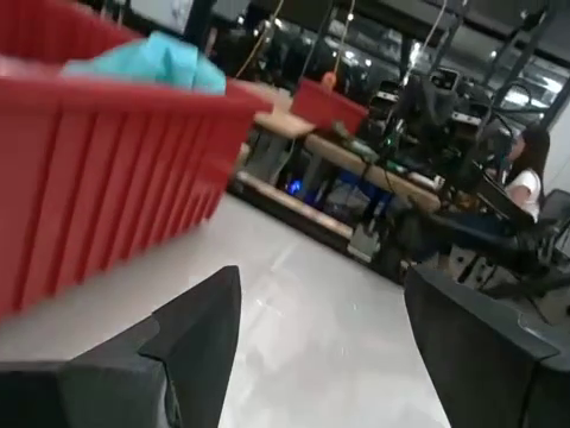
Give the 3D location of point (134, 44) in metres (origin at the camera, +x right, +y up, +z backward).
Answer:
(-0.228, 0.257, -0.585)

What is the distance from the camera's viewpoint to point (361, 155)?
7.206 feet

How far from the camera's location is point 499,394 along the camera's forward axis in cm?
6.6

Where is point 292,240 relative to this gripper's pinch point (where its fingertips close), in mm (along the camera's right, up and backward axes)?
(5, -33, -658)

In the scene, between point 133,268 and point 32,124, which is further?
point 133,268

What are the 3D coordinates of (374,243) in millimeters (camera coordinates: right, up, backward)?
(188, -61, -806)

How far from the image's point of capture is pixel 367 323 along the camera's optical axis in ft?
1.942

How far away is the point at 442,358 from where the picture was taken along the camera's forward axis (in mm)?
85

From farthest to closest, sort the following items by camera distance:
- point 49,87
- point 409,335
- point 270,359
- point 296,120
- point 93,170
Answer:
1. point 296,120
2. point 409,335
3. point 270,359
4. point 93,170
5. point 49,87

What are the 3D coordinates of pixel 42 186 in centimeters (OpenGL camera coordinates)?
(-17.0, 2.0, -26.8)

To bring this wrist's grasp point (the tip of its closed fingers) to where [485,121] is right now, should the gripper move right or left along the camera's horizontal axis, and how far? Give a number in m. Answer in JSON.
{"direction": "right", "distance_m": 0.281}

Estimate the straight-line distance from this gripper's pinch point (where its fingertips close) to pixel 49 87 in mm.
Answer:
199

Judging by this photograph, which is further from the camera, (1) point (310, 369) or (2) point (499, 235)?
(2) point (499, 235)

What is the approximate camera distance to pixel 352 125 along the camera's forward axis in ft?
7.518

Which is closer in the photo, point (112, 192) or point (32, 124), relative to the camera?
point (32, 124)

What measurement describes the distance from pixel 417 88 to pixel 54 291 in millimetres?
526

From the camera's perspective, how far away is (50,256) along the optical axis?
31.9 centimetres

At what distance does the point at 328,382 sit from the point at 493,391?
403 mm

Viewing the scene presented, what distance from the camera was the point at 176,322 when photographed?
7.1 centimetres

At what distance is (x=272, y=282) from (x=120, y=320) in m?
0.248

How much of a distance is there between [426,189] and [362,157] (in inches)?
16.36

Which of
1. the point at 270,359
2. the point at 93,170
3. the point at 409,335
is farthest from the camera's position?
the point at 409,335

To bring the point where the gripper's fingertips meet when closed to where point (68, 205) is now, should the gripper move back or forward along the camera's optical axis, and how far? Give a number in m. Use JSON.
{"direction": "forward", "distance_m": 0.196}

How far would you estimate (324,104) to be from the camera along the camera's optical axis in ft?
7.565

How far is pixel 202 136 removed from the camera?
17.97 inches

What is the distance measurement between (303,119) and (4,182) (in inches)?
87.84

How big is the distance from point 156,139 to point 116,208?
0.254 feet
